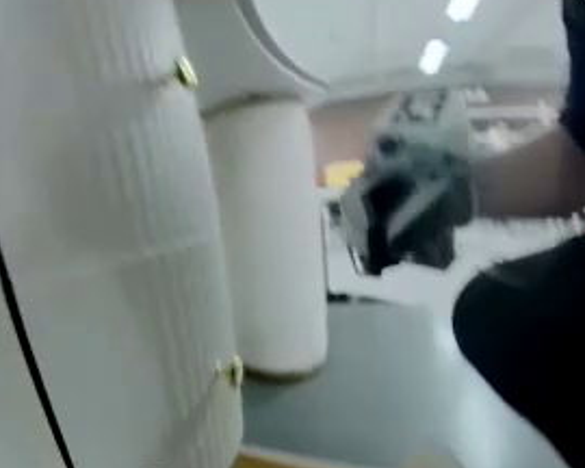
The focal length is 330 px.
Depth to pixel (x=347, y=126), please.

275.3 in

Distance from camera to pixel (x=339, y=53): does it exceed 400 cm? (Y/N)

Y

